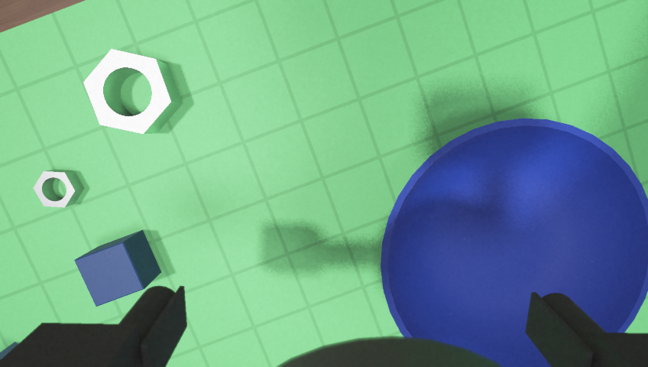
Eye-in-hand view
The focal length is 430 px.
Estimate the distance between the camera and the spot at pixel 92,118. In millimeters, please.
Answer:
198 millimeters
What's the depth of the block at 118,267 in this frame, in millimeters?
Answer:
185 millimeters
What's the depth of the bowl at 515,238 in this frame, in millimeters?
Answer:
209 millimeters
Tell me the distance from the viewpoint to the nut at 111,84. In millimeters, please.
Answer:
187 millimeters
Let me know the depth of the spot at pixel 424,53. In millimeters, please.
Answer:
200 millimeters
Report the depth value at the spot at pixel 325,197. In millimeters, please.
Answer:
207 millimeters
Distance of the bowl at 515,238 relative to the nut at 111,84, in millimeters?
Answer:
201 millimeters
